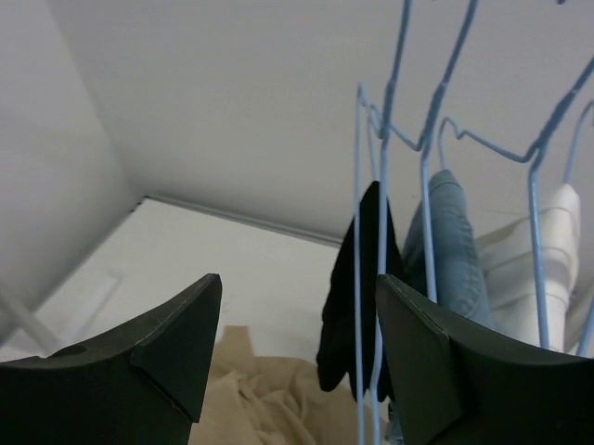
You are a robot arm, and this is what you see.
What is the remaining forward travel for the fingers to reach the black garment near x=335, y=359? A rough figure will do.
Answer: approx. 6 cm
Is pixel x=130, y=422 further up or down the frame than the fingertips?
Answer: down
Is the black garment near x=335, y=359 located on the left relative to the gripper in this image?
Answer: nope
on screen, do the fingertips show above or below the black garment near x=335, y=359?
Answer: above
